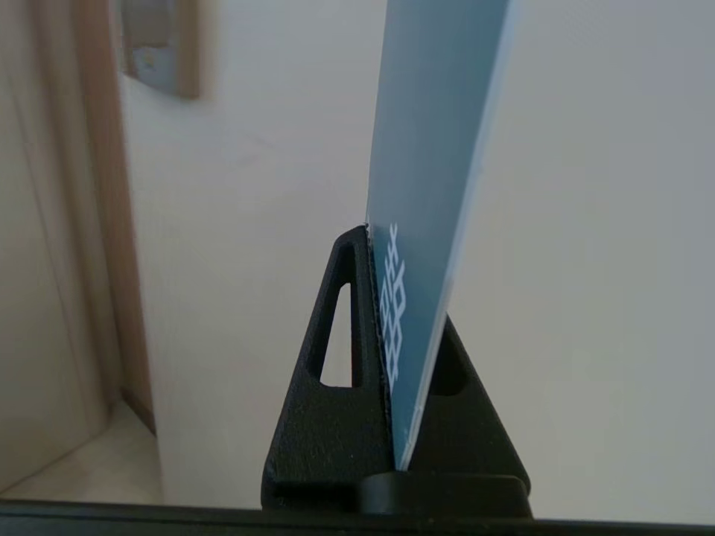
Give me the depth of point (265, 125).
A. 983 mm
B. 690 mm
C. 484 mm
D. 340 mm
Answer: D
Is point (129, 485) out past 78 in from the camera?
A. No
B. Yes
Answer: A
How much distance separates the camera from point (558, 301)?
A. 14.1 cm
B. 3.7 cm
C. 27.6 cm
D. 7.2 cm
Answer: C
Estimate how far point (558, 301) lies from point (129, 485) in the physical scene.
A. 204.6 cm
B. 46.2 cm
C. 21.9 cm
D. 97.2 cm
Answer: D
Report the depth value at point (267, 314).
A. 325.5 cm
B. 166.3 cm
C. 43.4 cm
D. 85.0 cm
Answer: C
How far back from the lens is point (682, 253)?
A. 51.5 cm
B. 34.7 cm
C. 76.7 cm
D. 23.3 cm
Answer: D
